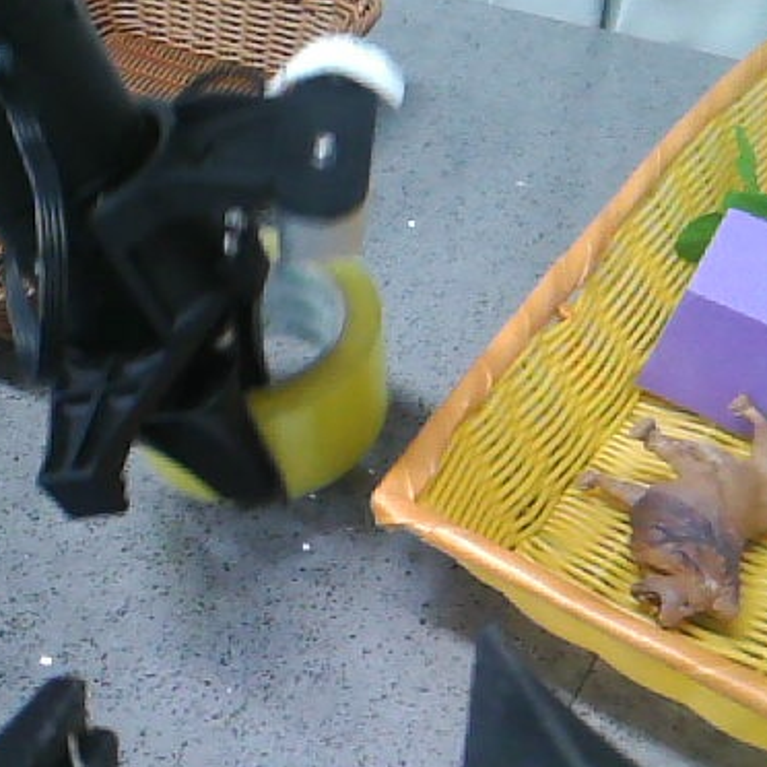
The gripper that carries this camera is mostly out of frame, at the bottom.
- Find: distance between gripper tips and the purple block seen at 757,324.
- I'd put it at 345 mm.
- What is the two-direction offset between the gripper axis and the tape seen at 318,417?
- It's 15 mm to the right and 40 mm down in the gripper's frame.
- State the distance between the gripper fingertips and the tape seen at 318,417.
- Estimated at 250 mm.
